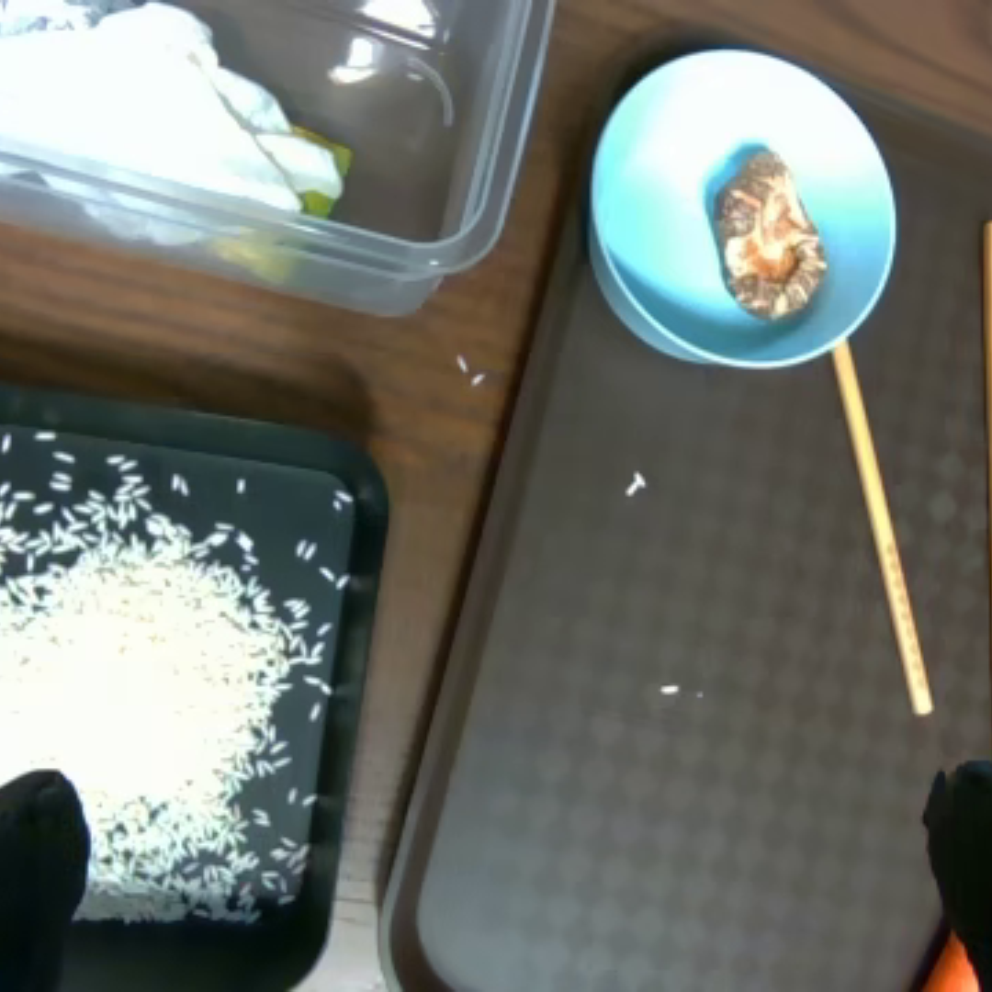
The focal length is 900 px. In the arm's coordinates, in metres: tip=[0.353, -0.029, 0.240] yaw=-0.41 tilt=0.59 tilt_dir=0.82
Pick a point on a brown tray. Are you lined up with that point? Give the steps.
Brown tray: pixel (665, 841)
Where the gripper would land: (361, 647)
Error right in the image ≈ 0.119 m
Error up in the image ≈ -0.077 m
Image right, in the arm's axes = (cos(yaw), sin(yaw)) = (cos(-0.41), sin(-0.41)) = (0.917, -0.399)
Image up, in the arm's axes = (-sin(yaw), cos(yaw)) = (0.399, 0.917)
Move = error right * image right + error up * image up = 0.119 * (0.917, -0.399) + (-0.077) * (0.399, 0.917) = (0.078, -0.118) m
Goal = tip + move = (0.353, -0.029) + (0.078, -0.118) = (0.431, -0.147) m
Length of the move = sqrt(0.078^2 + (-0.118)^2) = 0.141 m
Lined up (within 0.02 m)? 0.141 >= 0.02, so no
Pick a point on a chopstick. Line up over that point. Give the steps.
Chopstick: pixel (869, 478)
Where the gripper would land: (361, 647)
Error right in the image ≈ 0.210 m
Error up in the image ≈ 0.071 m
Image right, in the arm's axes = (cos(yaw), sin(yaw)) = (cos(-0.41), sin(-0.41)) = (0.917, -0.399)
Image up, in the arm's axes = (-sin(yaw), cos(yaw)) = (0.399, 0.917)
Move = error right * image right + error up * image up = 0.210 * (0.917, -0.399) + 0.071 * (0.399, 0.917) = (0.221, -0.019) m
Goal = tip + move = (0.353, -0.029) + (0.221, -0.019) = (0.574, -0.048) m
Length of the move = sqrt(0.221^2 + (-0.019)^2) = 0.222 m
Already lined up (within 0.02 m)? 0.222 >= 0.02, so no
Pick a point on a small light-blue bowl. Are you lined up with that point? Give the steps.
Small light-blue bowl: pixel (728, 106)
Where the gripper would land: (361, 647)
Error right in the image ≈ 0.140 m
Error up in the image ≈ 0.218 m
Image right, in the arm's axes = (cos(yaw), sin(yaw)) = (cos(-0.41), sin(-0.41)) = (0.917, -0.399)
Image up, in the arm's axes = (-sin(yaw), cos(yaw)) = (0.399, 0.917)
Move = error right * image right + error up * image up = 0.140 * (0.917, -0.399) + 0.218 * (0.399, 0.917) = (0.215, 0.144) m
Goal = tip + move = (0.353, -0.029) + (0.215, 0.144) = (0.568, 0.115) m
Length of the move = sqrt(0.215^2 + 0.144^2) = 0.259 m
Lined up (within 0.02 m)? 0.259 >= 0.02, so no
